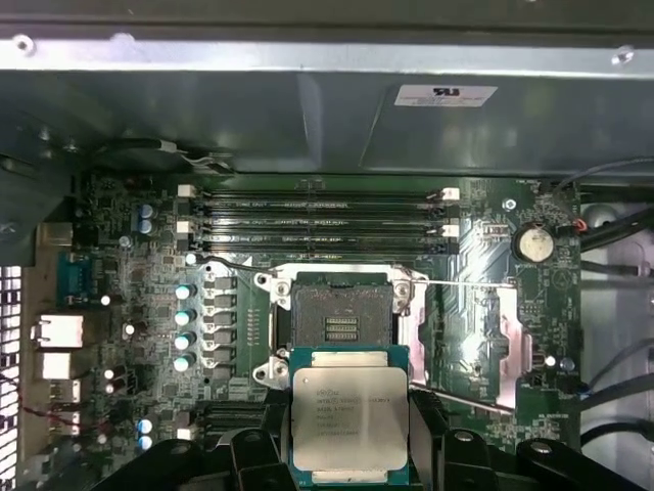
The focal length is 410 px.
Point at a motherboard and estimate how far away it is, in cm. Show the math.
Position in the image: (196, 278)
Endpoints: (42, 324), (578, 324)
Size in the image = 578 − 42 = 536 px
True size ≈ 30.3 cm
Distance = focal length × true size ÷ size in the image = 410 × 30.3 ÷ 536 = 23.2 cm
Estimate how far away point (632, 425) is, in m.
0.249
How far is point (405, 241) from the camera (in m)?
0.239
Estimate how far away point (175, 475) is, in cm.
9.4
